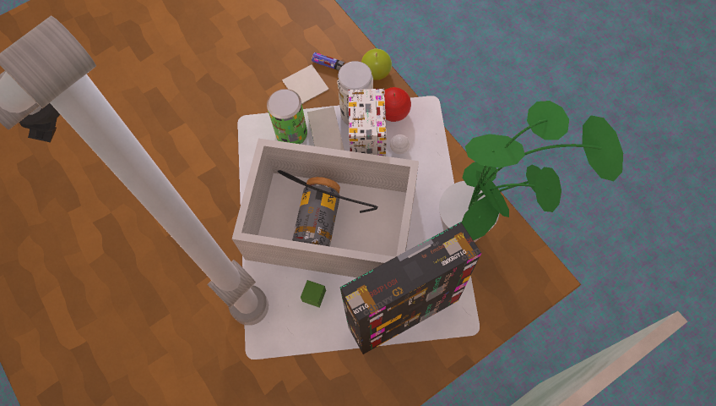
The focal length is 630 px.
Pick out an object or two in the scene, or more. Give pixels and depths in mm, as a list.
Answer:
- battery (327, 61): 1358 mm
- box (367, 121): 1136 mm
- jar (317, 212): 1162 mm
- block (325, 128): 1278 mm

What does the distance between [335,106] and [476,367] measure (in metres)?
0.914

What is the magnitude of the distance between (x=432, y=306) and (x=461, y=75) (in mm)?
1299

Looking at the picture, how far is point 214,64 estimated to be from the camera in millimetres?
1386

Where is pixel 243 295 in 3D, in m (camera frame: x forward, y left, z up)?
(1.039, 0.188, -0.152)

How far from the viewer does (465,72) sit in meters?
2.201

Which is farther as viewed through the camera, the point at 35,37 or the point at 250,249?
the point at 250,249

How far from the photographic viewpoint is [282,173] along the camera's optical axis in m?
1.212

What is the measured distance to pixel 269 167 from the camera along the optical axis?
1.235 meters

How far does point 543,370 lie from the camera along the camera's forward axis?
1.806 m

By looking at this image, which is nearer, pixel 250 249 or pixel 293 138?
pixel 250 249

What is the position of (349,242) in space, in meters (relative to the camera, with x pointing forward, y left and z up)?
(1.213, 0.017, -0.075)

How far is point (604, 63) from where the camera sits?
2.198m

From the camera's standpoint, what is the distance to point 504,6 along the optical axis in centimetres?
230.6

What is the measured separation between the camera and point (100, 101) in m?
0.581

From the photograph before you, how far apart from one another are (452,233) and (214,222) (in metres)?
0.529

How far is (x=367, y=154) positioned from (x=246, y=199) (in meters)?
0.234

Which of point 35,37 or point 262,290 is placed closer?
point 35,37
